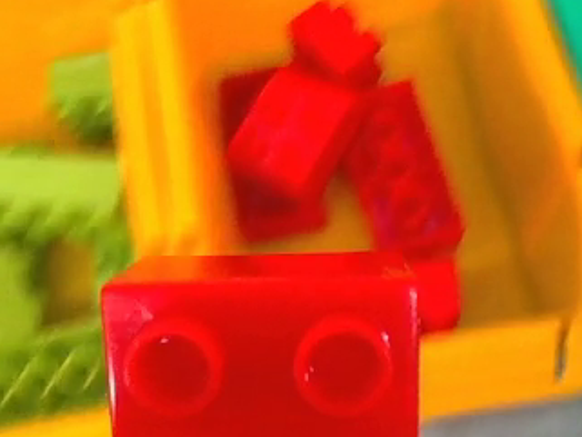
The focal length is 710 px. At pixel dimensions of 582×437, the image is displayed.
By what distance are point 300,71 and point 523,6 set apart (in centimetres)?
7.8

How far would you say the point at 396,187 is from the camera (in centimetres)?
25.5

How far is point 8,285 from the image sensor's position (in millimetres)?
249

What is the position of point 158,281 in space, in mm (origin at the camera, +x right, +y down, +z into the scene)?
(-12, 6, 66)

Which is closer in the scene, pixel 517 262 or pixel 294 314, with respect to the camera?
pixel 294 314

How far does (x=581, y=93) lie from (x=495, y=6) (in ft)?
0.150

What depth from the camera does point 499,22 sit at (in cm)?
22.9

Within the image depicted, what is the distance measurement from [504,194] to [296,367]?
216 mm

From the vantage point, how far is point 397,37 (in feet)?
1.000

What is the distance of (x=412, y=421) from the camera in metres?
0.066

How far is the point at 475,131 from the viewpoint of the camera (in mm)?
283

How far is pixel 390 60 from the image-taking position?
301 mm

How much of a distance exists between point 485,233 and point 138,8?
0.145 metres

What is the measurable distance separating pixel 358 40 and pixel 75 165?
0.113 meters

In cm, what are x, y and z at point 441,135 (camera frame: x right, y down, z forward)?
(6.0, -3.2, 28.5)

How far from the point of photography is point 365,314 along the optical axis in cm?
6.5

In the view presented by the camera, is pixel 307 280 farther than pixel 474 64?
No

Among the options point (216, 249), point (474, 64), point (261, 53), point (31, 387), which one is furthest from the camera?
point (261, 53)

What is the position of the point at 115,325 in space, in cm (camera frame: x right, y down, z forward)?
(-1.7, 1.0, 6.6)

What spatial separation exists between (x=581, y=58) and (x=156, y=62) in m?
0.125

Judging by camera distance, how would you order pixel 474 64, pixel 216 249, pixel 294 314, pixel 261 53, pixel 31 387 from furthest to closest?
pixel 261 53 > pixel 474 64 > pixel 31 387 > pixel 216 249 > pixel 294 314

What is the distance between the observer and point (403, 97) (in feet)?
0.879
